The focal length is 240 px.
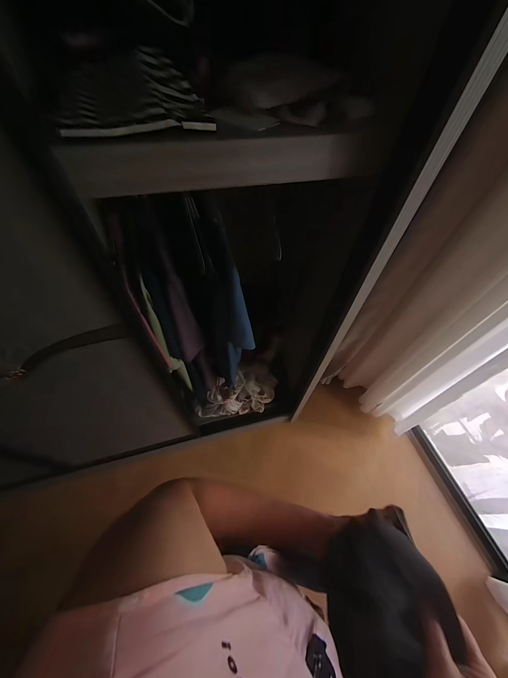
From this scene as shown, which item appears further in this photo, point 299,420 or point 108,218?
point 299,420

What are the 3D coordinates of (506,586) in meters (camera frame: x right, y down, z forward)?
(0.985, 0.965, 0.953)

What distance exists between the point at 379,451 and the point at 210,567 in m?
1.372

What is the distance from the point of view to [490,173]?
1.863 feet

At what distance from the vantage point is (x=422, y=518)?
119.0 centimetres

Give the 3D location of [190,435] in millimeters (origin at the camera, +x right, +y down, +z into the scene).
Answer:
(-314, 476, 1209)

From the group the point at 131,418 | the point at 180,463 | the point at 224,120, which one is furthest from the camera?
the point at 180,463

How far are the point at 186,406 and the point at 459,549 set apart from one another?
4.582ft

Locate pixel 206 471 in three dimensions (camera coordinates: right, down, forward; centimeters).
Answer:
(-23.5, 64.8, 119.9)

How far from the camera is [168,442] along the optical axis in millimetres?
1181

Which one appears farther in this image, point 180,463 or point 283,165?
point 180,463

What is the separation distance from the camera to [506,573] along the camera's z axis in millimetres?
1018

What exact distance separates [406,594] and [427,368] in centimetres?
89.0

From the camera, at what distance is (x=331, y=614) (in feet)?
0.965

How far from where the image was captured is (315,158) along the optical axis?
42.4 cm

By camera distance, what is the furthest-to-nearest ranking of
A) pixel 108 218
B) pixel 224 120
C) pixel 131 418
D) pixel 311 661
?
1. pixel 131 418
2. pixel 108 218
3. pixel 224 120
4. pixel 311 661

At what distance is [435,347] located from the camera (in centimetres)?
91.6

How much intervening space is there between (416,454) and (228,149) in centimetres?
155.5

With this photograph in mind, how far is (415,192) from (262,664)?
569mm

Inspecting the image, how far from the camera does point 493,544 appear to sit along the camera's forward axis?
1061 millimetres

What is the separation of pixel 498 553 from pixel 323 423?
864mm

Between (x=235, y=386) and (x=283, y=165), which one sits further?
(x=235, y=386)

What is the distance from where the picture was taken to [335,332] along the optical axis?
0.707 meters
